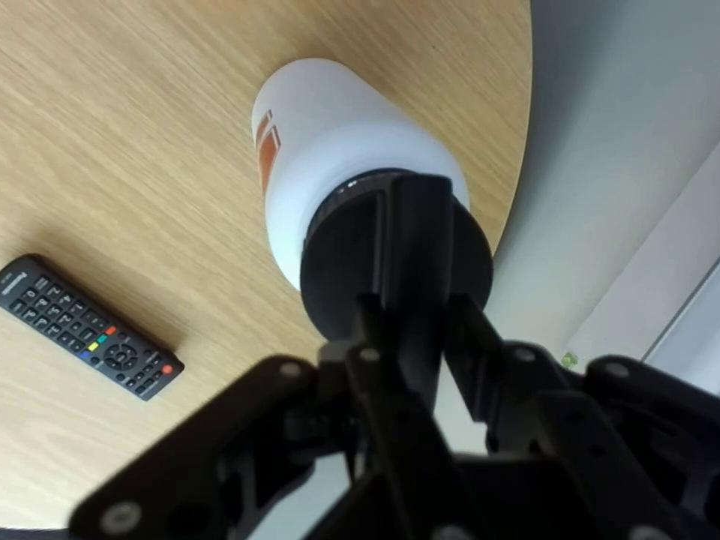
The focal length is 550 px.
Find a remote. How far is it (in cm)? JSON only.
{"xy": [33, 293], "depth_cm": 41.3}
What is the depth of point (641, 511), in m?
0.073
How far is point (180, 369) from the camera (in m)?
0.467
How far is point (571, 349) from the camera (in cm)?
37.1
